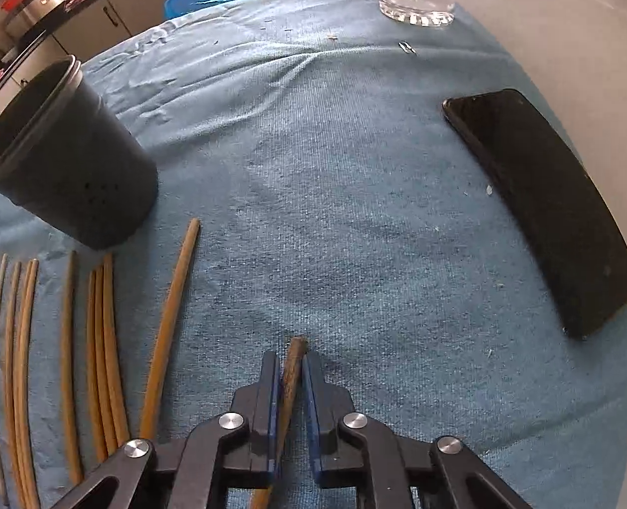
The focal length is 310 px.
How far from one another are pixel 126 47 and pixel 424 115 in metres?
0.409

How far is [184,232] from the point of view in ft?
0.522

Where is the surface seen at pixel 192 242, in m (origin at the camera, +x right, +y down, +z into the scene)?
(-0.064, -0.007, 0.153)

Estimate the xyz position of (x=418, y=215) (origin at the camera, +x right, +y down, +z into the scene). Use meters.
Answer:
(0.053, -0.020, 0.147)

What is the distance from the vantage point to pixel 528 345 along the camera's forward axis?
115mm

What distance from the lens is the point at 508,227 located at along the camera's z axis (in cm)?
13.9

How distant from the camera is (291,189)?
0.160m

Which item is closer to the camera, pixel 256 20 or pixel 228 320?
pixel 228 320

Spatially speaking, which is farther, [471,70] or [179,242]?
[471,70]

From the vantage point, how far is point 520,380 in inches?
4.32

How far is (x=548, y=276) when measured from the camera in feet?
0.407

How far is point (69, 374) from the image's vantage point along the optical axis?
13.0 cm

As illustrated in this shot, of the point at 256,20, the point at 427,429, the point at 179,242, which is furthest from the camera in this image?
the point at 256,20

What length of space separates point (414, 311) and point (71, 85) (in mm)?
185

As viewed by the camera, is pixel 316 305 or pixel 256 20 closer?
pixel 316 305

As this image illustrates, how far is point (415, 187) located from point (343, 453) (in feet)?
0.426

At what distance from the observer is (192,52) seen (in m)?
0.244

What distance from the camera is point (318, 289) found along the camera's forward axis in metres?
0.138

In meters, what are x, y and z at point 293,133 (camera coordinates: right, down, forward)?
(-0.011, -0.074, 0.177)

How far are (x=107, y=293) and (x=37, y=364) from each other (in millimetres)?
91

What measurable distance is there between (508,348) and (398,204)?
8.9 centimetres

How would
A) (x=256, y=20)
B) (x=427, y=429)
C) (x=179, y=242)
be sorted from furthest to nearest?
(x=256, y=20), (x=179, y=242), (x=427, y=429)

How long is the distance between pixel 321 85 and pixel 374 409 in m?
0.199
